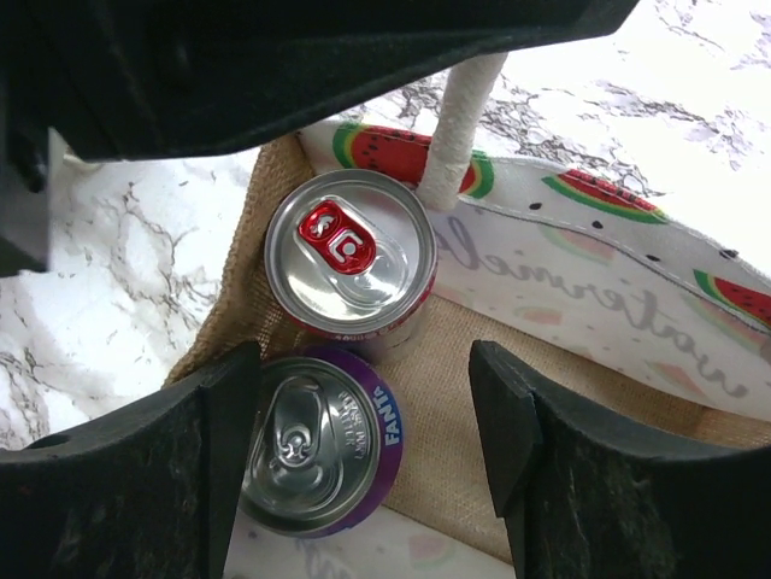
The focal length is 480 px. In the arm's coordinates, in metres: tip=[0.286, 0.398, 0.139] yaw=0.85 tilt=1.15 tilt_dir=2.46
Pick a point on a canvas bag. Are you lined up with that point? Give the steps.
Canvas bag: pixel (566, 270)
Where the gripper would land if lowered straight down: (366, 349)
Error right in the picture ≈ 0.072 m
Error up in the picture ≈ 0.030 m
Picture right, in the arm's axes = (cos(yaw), sin(yaw)) = (cos(0.85), sin(0.85)) = (0.660, 0.751)
Picture up, in the arm's axes = (-sin(yaw), cos(yaw)) = (-0.751, 0.660)
Move = error right × picture right + error up × picture up = 0.072 × (0.660, 0.751) + 0.030 × (-0.751, 0.660) = (0.025, 0.074) m
New position = tip + move = (0.286, 0.398) + (0.025, 0.074) = (0.311, 0.472) m
Length of the move = √(0.025² + 0.074²) = 0.078 m
Lined up (within 0.02 m)? 0.078 ≥ 0.02, so no
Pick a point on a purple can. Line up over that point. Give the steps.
Purple can: pixel (325, 457)
Where the gripper would land if lowered straight down: (366, 349)
Error right in the picture ≈ -0.013 m
Error up in the picture ≈ -0.032 m
Picture right, in the arm's axes = (cos(yaw), sin(yaw)) = (cos(0.85), sin(0.85)) = (0.660, 0.751)
Picture up, in the arm's axes = (-sin(yaw), cos(yaw)) = (-0.751, 0.660)
Move = error right × picture right + error up × picture up = -0.013 × (0.660, 0.751) + (-0.032) × (-0.751, 0.660) = (0.015, -0.031) m
New position = tip + move = (0.286, 0.398) + (0.015, -0.031) = (0.301, 0.367) m
Length of the move = √(0.015² + (-0.031)²) = 0.034 m
Lined up to begin with (within 0.02 m)? 0.034 ≥ 0.02, so no
